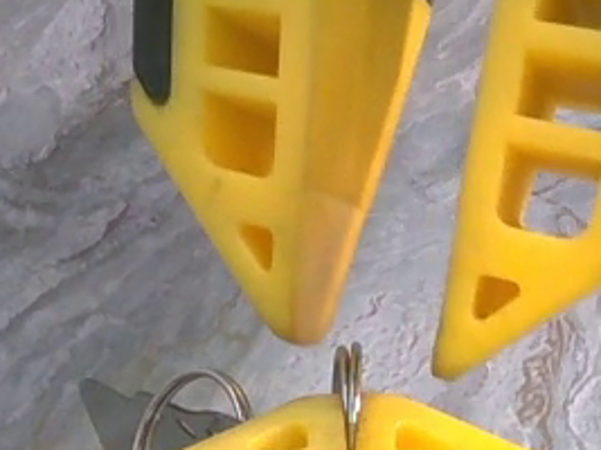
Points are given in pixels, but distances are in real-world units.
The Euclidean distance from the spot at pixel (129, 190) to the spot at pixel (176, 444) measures 13.4 centimetres.
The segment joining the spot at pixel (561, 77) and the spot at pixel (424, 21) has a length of 5.4 centimetres.
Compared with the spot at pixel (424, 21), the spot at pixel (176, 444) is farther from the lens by 16.3 centimetres.
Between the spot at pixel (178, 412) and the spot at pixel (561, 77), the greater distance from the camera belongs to the spot at pixel (178, 412).
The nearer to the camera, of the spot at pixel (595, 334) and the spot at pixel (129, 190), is the spot at pixel (595, 334).
